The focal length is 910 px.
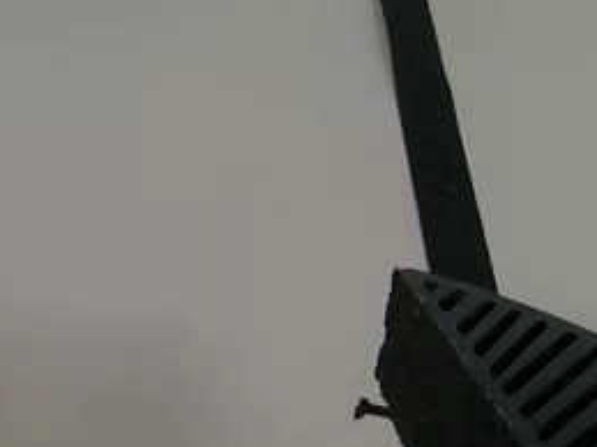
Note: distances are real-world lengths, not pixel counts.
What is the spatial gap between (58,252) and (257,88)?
127 mm

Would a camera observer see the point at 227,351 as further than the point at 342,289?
No

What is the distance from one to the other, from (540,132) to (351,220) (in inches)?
4.03

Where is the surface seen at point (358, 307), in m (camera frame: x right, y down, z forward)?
(0.021, 0.031, 0.341)

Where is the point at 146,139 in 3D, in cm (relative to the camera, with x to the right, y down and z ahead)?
(-6.5, -3.6, 38.6)

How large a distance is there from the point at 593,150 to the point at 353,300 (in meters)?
0.139

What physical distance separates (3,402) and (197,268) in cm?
9.0

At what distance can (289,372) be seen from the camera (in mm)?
317

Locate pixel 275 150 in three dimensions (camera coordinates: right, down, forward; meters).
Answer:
(-0.011, -0.030, 0.391)

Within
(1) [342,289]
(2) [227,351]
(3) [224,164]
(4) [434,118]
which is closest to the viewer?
(2) [227,351]

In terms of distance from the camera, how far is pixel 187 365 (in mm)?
313

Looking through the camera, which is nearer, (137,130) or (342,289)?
(342,289)

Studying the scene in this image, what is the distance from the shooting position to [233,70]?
0.423 m

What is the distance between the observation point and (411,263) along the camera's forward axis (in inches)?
14.15

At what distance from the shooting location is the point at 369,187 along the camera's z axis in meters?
0.383

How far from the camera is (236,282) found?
13.43 inches

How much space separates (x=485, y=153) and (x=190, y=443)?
0.188m

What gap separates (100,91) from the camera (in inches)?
15.88

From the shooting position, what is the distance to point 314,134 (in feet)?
1.314

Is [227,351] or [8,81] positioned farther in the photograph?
[8,81]

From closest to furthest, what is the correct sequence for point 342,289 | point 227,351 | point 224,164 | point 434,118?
point 227,351
point 342,289
point 224,164
point 434,118

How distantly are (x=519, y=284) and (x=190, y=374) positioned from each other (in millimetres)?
132

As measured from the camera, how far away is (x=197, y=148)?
0.387m
